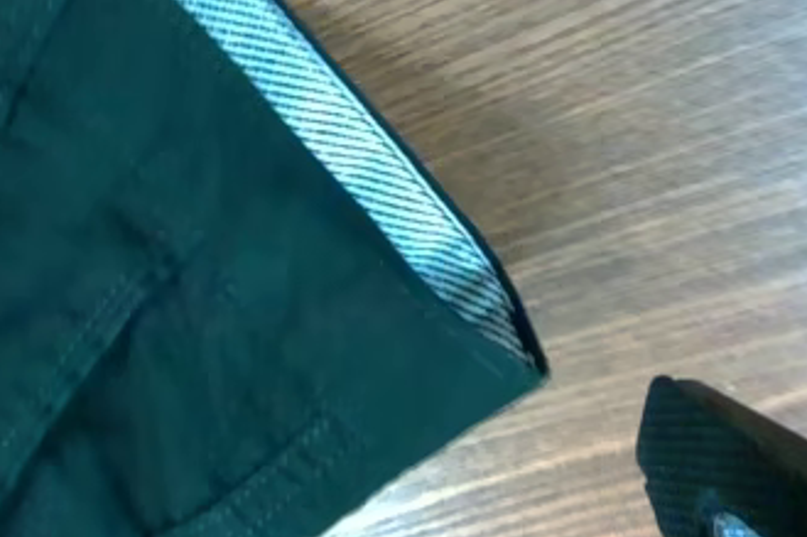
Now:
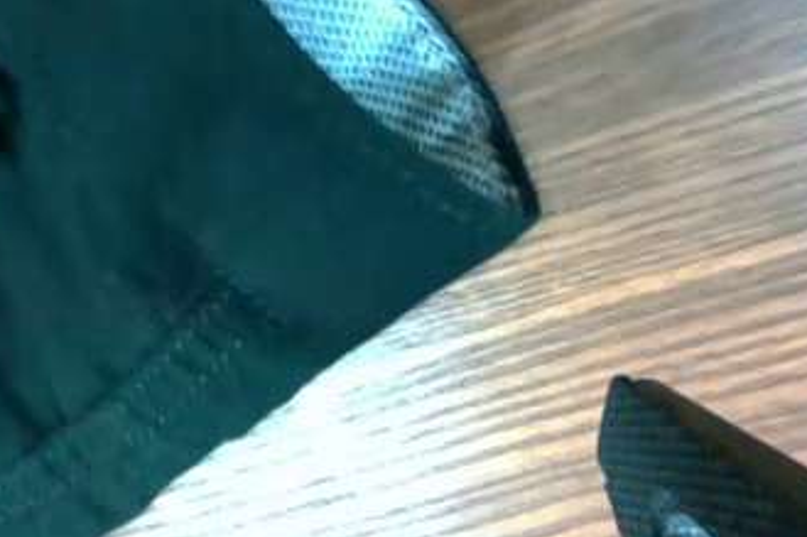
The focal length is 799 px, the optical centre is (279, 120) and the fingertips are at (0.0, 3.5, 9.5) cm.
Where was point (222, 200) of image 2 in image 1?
[332, 353]
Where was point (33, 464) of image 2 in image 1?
out of view
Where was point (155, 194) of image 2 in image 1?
[281, 347]
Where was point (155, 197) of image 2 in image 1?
[281, 348]
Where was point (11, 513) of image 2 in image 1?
out of view
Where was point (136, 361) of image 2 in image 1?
[247, 473]
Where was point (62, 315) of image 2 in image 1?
[187, 435]
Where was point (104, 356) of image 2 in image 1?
[217, 469]
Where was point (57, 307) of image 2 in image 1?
[183, 429]
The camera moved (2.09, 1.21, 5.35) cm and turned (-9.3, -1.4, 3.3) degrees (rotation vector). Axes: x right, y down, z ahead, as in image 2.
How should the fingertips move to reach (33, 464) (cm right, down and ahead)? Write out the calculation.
In image 1: out of view, so can't triangulate
Estimated depth ≈ 15.1 cm
Right of the camera = (x - centre x) · depth / focal length = (33 - 279) · 15.1 / 799 = -4.6 cm
Down from the camera = (y - centre y) · depth / focal length = (464 - 120) · 15.1 / 799 = 6.5 cm
From the fingertips = (right, down, depth) - fingertips = (-4.6, 6.5, 15.1) - (0.0, 3.5, 9.5) = (-4.6, 3.0, 5.6) cm
Is that point where the fingertips would close? no
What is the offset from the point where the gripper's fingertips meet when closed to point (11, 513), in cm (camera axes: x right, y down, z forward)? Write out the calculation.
In image 1: out of view, so can't triangulate
Estimated depth ≈ 16.0 cm
Right of the camera = (x - centre x) · depth / focal length = (11 - 279) · 16.0 / 799 = -5.4 cm
Down from the camera = (y - centre y) · depth / focal length = (513 - 120) · 16.0 / 799 = 7.9 cm
From the fingertips = (right, down, depth) - fingertips = (-5.4, 7.9, 16.0) - (0.0, 3.5, 9.5) = (-5.4, 4.4, 6.5) cm
Is that point where the fingertips would close? no
